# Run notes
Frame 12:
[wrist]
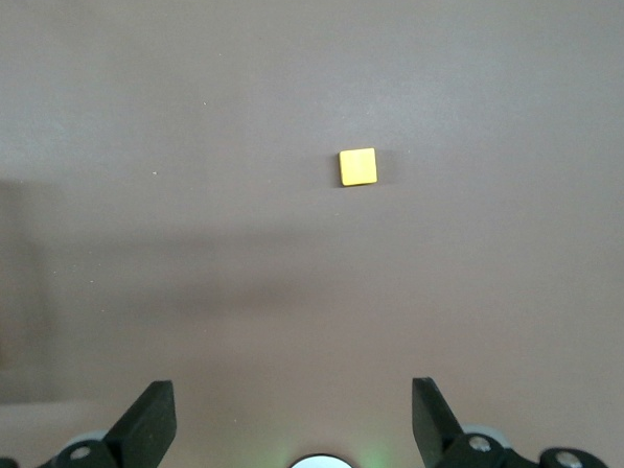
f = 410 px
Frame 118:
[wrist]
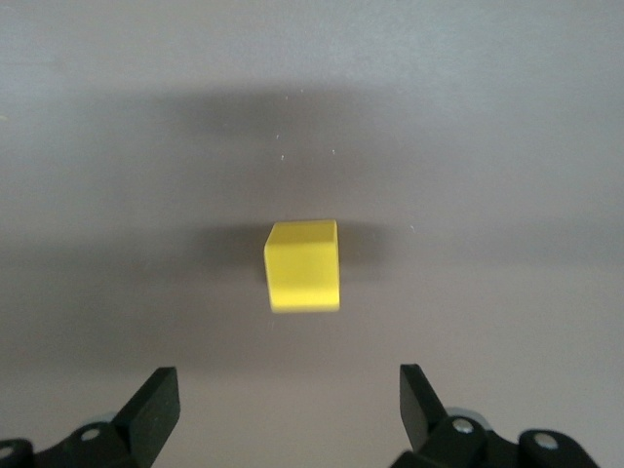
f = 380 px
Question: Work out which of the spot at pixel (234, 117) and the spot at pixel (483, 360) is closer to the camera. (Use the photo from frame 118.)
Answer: spot at pixel (234, 117)

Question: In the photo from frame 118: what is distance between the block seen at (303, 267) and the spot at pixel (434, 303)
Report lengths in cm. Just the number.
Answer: 13.0

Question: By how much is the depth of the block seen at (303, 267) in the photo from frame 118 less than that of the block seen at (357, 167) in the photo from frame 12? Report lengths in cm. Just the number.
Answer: 33.2

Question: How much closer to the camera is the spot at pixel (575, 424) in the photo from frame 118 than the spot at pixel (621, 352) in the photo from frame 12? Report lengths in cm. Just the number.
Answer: 31.2

